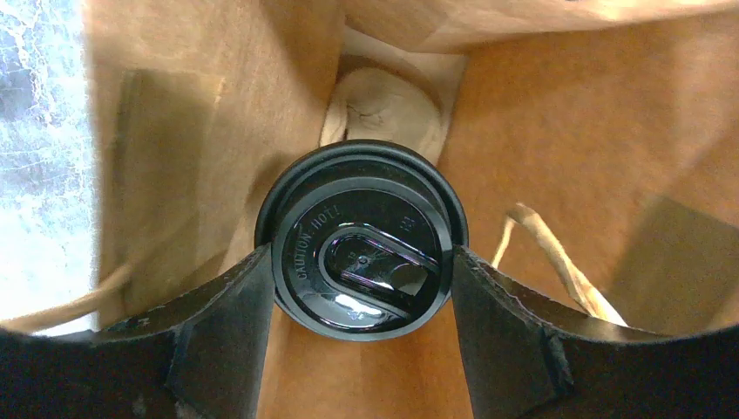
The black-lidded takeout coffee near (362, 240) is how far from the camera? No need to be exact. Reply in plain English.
Around 14 cm.
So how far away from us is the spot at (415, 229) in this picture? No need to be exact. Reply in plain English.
Maybe 14 cm.
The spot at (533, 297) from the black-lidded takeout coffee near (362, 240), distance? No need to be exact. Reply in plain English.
That's roughly 7 cm.
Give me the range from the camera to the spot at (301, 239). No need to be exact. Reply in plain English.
Somewhere near 14 cm.
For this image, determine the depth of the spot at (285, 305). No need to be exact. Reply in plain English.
Maybe 15 cm.
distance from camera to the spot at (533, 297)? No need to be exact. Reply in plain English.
Around 9 cm.
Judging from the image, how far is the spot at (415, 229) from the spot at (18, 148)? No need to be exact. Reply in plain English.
Close to 25 cm.
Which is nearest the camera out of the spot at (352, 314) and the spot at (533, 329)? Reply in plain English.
The spot at (533, 329) sits closer.
